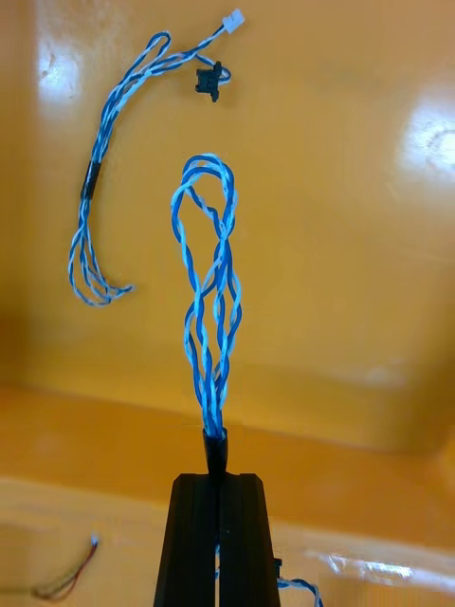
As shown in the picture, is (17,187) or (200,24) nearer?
(200,24)

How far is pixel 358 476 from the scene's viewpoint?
229 mm

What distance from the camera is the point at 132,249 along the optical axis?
0.664 ft

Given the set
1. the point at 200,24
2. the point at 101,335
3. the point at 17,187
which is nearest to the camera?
the point at 200,24

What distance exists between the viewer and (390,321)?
216mm

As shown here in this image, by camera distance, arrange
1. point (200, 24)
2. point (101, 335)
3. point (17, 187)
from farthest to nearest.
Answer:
point (101, 335), point (17, 187), point (200, 24)

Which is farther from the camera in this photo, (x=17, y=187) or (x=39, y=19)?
(x=17, y=187)

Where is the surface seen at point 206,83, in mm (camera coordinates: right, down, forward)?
(-6, -95, 160)

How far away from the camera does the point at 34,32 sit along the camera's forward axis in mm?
166

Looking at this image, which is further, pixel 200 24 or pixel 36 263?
pixel 36 263

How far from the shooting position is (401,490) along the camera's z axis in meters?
0.23

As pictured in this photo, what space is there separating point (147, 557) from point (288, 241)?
269 mm

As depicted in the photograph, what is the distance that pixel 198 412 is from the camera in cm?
24.1

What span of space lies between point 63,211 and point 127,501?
0.15 meters

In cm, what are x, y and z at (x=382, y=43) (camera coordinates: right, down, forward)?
(7.3, -11.6, 16.5)

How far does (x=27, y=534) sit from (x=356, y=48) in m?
0.38

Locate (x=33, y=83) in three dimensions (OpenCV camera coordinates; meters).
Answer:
(-0.087, -0.103, 0.174)

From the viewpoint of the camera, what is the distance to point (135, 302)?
21.4cm

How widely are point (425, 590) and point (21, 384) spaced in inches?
10.31

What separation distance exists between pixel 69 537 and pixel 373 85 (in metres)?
0.36

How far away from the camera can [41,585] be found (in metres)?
0.31

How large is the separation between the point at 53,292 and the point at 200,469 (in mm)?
130

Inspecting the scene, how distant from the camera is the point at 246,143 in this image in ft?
0.60
